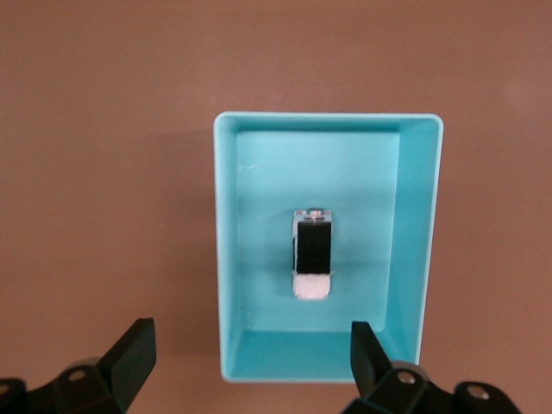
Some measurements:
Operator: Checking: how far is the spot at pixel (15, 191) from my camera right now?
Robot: ~46.5 cm
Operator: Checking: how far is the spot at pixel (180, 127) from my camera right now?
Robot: ~44.6 cm
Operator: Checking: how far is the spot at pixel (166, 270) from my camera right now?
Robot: ~48.6 cm
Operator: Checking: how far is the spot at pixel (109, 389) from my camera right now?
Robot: ~11.1 cm
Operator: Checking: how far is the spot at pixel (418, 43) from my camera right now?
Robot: ~42.2 cm
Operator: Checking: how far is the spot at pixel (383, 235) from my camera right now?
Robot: ~47.2 cm
